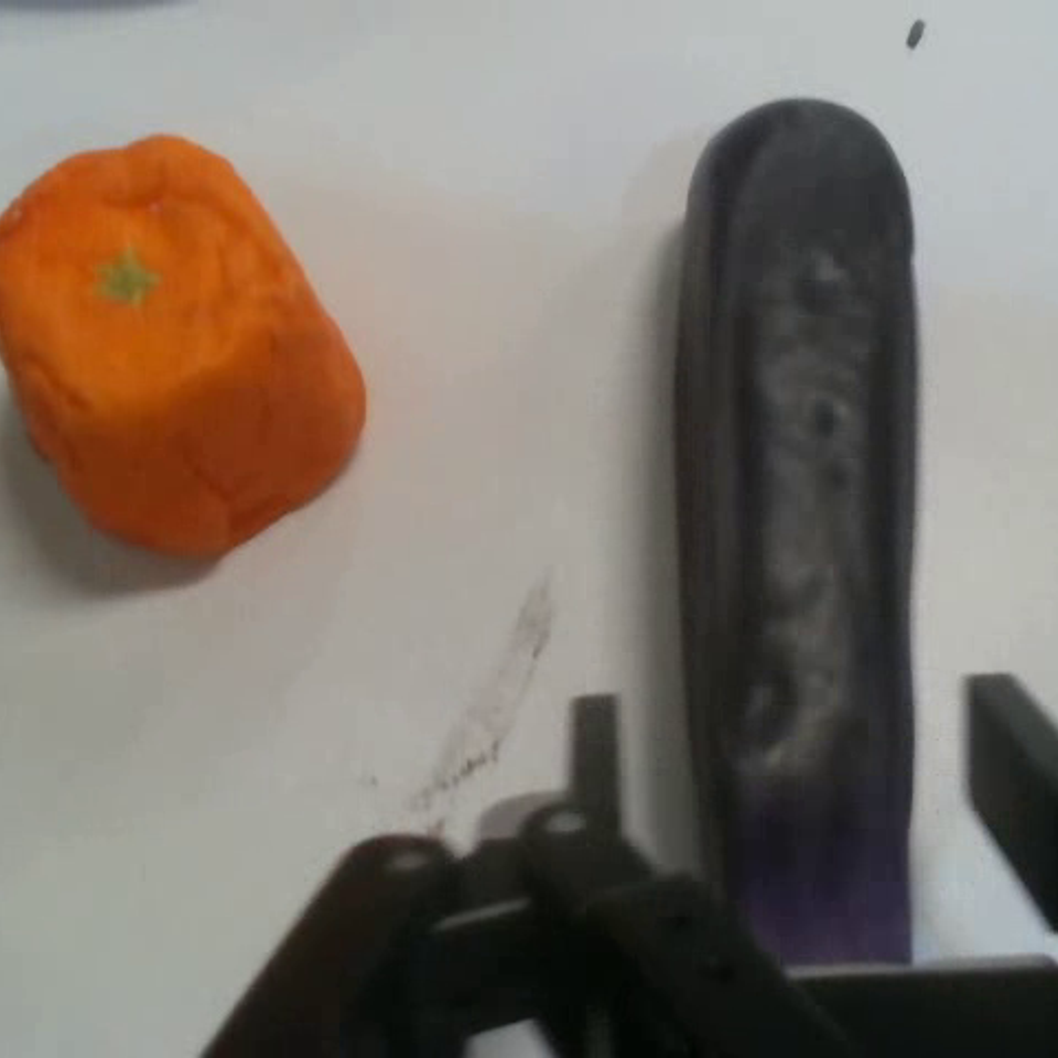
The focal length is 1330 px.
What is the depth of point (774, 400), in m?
0.22
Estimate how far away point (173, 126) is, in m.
0.28
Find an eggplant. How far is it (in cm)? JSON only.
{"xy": [799, 320], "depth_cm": 22.9}
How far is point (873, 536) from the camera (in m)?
0.21
